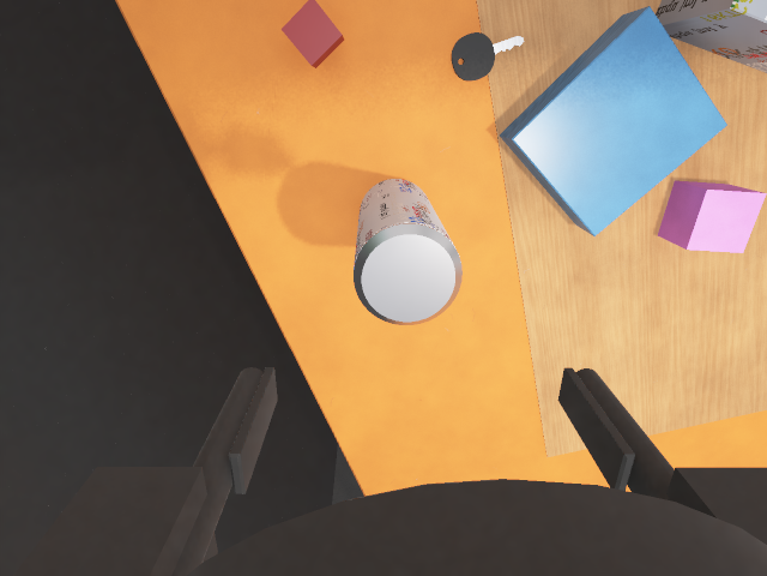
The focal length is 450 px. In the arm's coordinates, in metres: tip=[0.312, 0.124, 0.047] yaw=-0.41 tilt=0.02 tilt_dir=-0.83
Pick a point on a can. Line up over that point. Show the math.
Can: pixel (404, 256)
Spot straight below the gripper: (396, 248)
Offset right in the picture: about 0.004 m
Offset up in the picture: about -0.004 m
Picture right, in the arm's axes = (cos(yaw), sin(yaw)) = (cos(-0.41), sin(-0.41)) = (0.917, -0.399)
Picture up, in the arm's axes = (-sin(yaw), cos(yaw)) = (0.399, 0.917)
Move = offset right * picture right + offset up * picture up = 0.004 * (0.917, -0.399) + (-0.004) * (0.399, 0.917) = (0.002, -0.005) m
Target = tip + move = (0.312, 0.124) + (0.002, -0.005) = (0.314, 0.119) m
Distance to move = sqrt(0.002^2 + (-0.005)^2) = 0.005 m
Lined up already (within 0.02 m)? 0.005 < 0.02, so yes
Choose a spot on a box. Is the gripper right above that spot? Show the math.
Box: pixel (615, 123)
Spot straight below the gripper: (396, 248)
Offset right in the picture: about 0.142 m
Offset up in the picture: about 0.051 m
Picture right, in the arm's axes = (cos(yaw), sin(yaw)) = (cos(-0.41), sin(-0.41)) = (0.917, -0.399)
Picture up, in the arm's axes = (-sin(yaw), cos(yaw)) = (0.399, 0.917)
Move = offset right * picture right + offset up * picture up = 0.142 * (0.917, -0.399) + 0.051 * (0.399, 0.917) = (0.151, -0.010) m
Target = tip + move = (0.312, 0.124) + (0.151, -0.010) = (0.463, 0.114) m
Distance to move = sqrt(0.151^2 + (-0.010)^2) = 0.151 m
Lined up (within 0.02 m)? 0.151 >= 0.02, so no
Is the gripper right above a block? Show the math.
Block: pixel (313, 33)
Spot straight below the gripper: (396, 248)
Offset right in the picture: about -0.046 m
Offset up in the picture: about 0.099 m
Picture right, in the arm's axes = (cos(yaw), sin(yaw)) = (cos(-0.41), sin(-0.41)) = (0.917, -0.399)
Picture up, in the arm's axes = (-sin(yaw), cos(yaw)) = (0.399, 0.917)
Move = offset right * picture right + offset up * picture up = -0.046 * (0.917, -0.399) + 0.099 * (0.399, 0.917) = (-0.003, 0.109) m
Target = tip + move = (0.312, 0.124) + (-0.003, 0.109) = (0.309, 0.233) m
Distance to move = sqrt((-0.003)^2 + 0.109^2) = 0.109 m
Lined up (within 0.02 m)? 0.109 >= 0.02, so no
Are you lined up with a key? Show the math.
Key: pixel (478, 54)
Spot straight below the gripper: (396, 248)
Offset right in the picture: about 0.059 m
Offset up in the picture: about 0.091 m
Picture right, in the arm's axes = (cos(yaw), sin(yaw)) = (cos(-0.41), sin(-0.41)) = (0.917, -0.399)
Picture up, in the arm's axes = (-sin(yaw), cos(yaw)) = (0.399, 0.917)
Move = offset right * picture right + offset up * picture up = 0.059 * (0.917, -0.399) + 0.091 * (0.399, 0.917) = (0.090, 0.060) m
Target = tip + move = (0.312, 0.124) + (0.090, 0.060) = (0.402, 0.184) m
Distance to move = sqrt(0.090^2 + 0.060^2) = 0.108 m
Lined up (within 0.02 m)? 0.108 >= 0.02, so no
